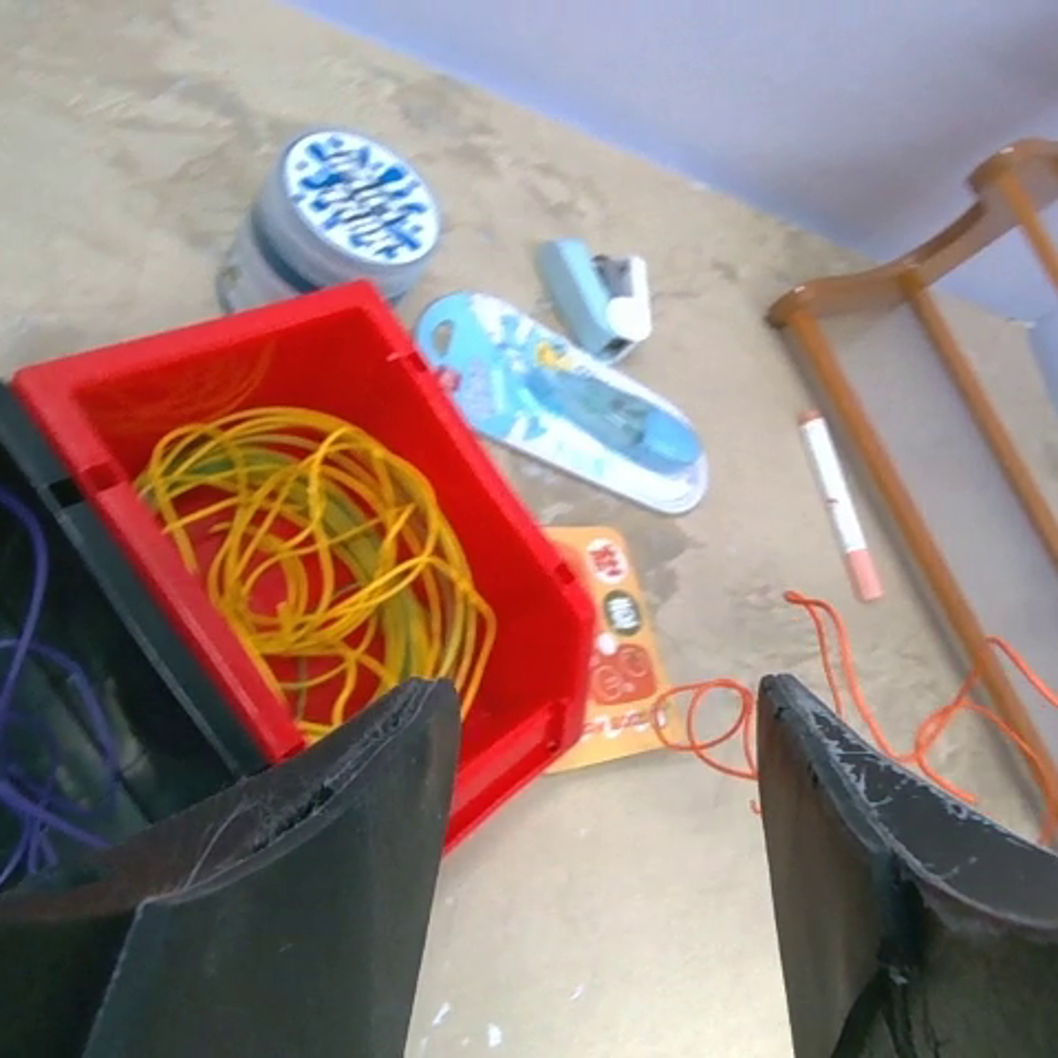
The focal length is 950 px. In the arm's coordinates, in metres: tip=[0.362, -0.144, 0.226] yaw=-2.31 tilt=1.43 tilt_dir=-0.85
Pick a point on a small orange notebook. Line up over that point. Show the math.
Small orange notebook: at (629, 682)
Going straight down, the gripper lands at: (215, 913)
Error right in the image ~ 0.145 m
Error up in the image ~ 0.111 m
Image right, in the arm's axes = (cos(yaw), sin(yaw)) = (cos(-2.31), sin(-2.31)) = (-0.674, -0.739)
Image up, in the arm's axes = (-sin(yaw), cos(yaw)) = (0.739, -0.674)
Move = error right * image right + error up * image up = 0.145 * (-0.674, -0.739) + 0.111 * (0.739, -0.674) = (-0.016, -0.182) m
Target = tip + move = (0.362, -0.144) + (-0.016, -0.182) = (0.346, -0.326) m
Distance to move = sqrt((-0.016)**2 + (-0.182)**2) = 0.183 m
Lined up before moving (within 0.02 m)? 0.183 >= 0.02, so no
